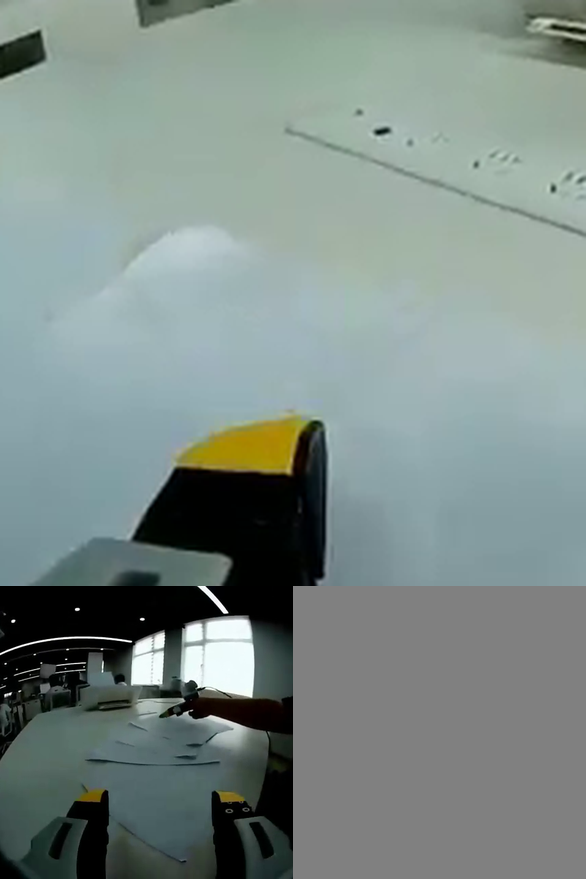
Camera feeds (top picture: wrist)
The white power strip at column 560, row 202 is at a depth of 22.5 centimeters.
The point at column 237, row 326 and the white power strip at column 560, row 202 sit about 14.6 centimeters from each other.
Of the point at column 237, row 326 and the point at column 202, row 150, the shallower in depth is the point at column 237, row 326.
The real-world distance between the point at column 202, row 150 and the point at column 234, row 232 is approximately 10.0 centimeters.
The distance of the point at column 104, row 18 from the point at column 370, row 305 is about 197.8 centimeters.
